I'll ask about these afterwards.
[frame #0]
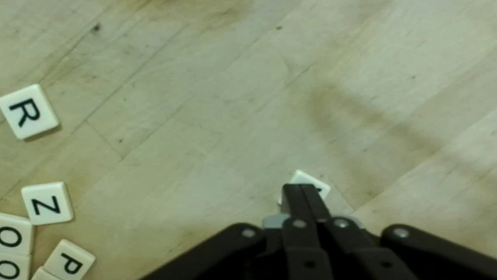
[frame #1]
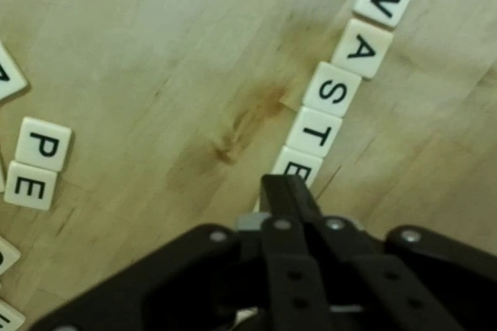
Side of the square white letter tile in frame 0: left.
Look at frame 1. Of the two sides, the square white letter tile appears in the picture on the right.
